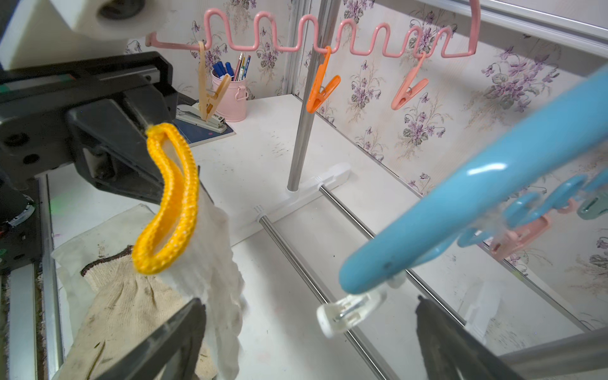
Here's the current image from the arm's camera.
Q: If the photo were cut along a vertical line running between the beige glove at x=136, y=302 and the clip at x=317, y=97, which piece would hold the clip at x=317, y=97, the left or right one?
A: right
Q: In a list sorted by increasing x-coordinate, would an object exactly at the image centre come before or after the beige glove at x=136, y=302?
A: after
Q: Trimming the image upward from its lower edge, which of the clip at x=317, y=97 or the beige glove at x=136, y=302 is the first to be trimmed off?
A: the beige glove
